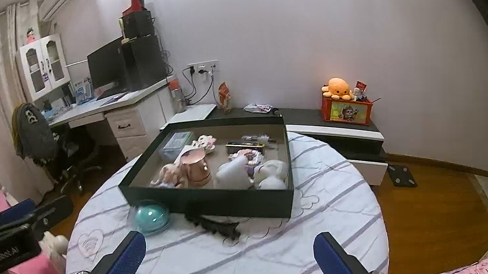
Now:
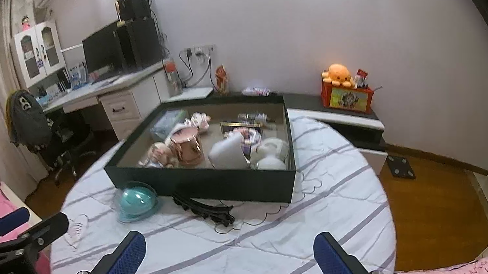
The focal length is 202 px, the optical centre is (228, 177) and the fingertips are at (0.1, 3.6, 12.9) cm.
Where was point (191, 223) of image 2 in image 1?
[201, 237]
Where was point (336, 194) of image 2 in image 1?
[332, 208]
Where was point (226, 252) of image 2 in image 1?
[233, 263]
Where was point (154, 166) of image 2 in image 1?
[165, 186]
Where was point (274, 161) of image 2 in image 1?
[275, 181]
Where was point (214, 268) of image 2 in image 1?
out of view
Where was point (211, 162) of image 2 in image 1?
[218, 182]
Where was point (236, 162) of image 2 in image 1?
[241, 182]
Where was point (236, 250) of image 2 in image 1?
[242, 261]
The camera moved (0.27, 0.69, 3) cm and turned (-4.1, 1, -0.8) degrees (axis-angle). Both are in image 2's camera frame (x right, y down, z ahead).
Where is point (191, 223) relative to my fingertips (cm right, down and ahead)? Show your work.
Same point in image 1: (201, 237)
Lens distortion: small
Without the rotation = (201, 237) rotated by (4.1, -1, 0.8) degrees = (197, 221)
Disparity in x = 197 - 191 = 6 px, too small to triangulate
Depth ≈ 25.0 cm
Right of the camera ≈ -4.7 cm
Down from the camera ≈ 5.9 cm
From the fingertips = (right, down, depth) - fingertips = (-4.7, 5.9, 25.0) - (0.1, 3.6, 12.9) = (-4.8, 2.3, 12.1) cm
If I closed now, would that point be between the fingertips? no
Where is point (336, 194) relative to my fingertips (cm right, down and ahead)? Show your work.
Same point in image 1: (332, 208)
Lens distortion: significant, but it mostly cancels in the depth
Without the rotation = (332, 208) rotated by (4.1, -1, 0.8) degrees = (326, 195)
Disparity in x = 326 - 336 = -10 px
Pixels from centre = 326 - 228 = 98 px
Depth = (focal length × move right - pixels from centre × move ahead) / disparity = (202 × 0.27 - 98 × 3) / (-10) = (54.54 - 294) / (-10) = -239.46 / (-10) = 23.9 cm
Right of the camera ≈ 14.3 cm
Down from the camera ≈ 2.3 cm
From the fingertips = (right, down, depth) - fingertips = (14.3, 2.3, 23.9) - (0.1, 3.6, 12.9) = (14.2, -1.3, 11.0) cm
If I closed now, would that point be between the fingertips? no
